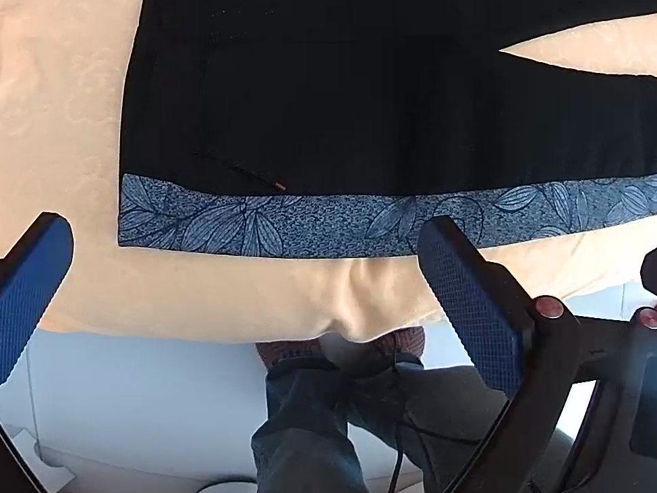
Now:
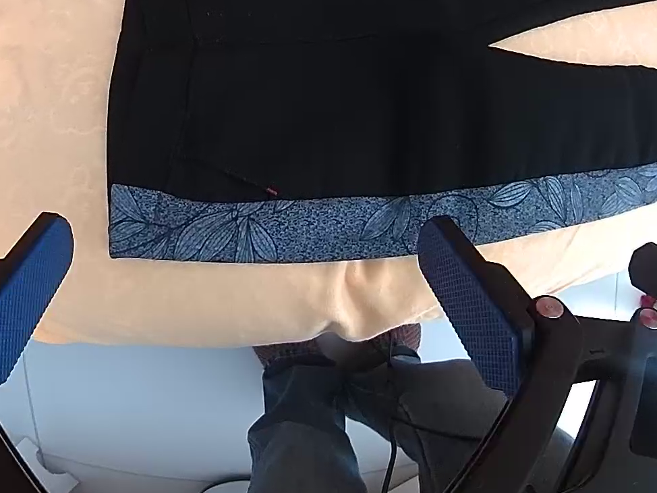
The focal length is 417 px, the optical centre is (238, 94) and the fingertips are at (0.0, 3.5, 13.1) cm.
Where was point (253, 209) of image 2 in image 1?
[261, 203]
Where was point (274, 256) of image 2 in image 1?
[279, 251]
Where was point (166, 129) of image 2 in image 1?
[179, 122]
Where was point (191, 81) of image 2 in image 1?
[205, 76]
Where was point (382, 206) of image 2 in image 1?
[388, 206]
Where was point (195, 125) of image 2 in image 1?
[207, 119]
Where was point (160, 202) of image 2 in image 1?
[170, 193]
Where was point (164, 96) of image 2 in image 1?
[178, 90]
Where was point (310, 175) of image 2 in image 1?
[316, 171]
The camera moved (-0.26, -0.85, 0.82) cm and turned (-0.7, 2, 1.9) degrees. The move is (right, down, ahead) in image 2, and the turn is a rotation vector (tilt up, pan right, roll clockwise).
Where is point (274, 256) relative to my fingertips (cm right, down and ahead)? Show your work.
Match in image 1: (279, 251)
Lens distortion: too large to triangulate
Depth by eye ≈ 34.4 cm
Right of the camera ≈ 3.1 cm
Down from the camera ≈ 14.1 cm
Offset = (right, down, depth) − fingertips = (3.1, 14.1, 34.4) − (0.0, 3.5, 13.1) = (3.1, 10.6, 21.3) cm
Between the fingers? no
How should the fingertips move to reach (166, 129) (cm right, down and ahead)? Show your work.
Match in image 1: (179, 122)
Lens distortion: small
Without the rotation = (179, 122) rotated by (0.7, -2, -1.9) degrees = (165, 119)
Disparity in y = 119 − 129 = -10 px
Pixels from centre = 119 − 94 = 25 px
Depth = (focal length × move down − pixels from centre × move ahead) / disparity = (417 × (-0.85) − 25 × 0.82) / (-10) = (-354.45 − 20.5) / (-10) = -374.95 / (-10) = 37.5 cm
Right of the camera = (x − centre x) × depth / focal length = (166 − 238) × 37.5 / 417 = -6.5 cm
Down from the camera = (y − centre y) × depth / focal length = (129 − 94) × 37.5 / 417 = 3.1 cm
Offset = (right, down, depth) − fingertips = (-6.5, 3.1, 37.5) − (0.0, 3.5, 13.1) = (-6.5, -0.4, 24.4) cm
Between the fingers? no
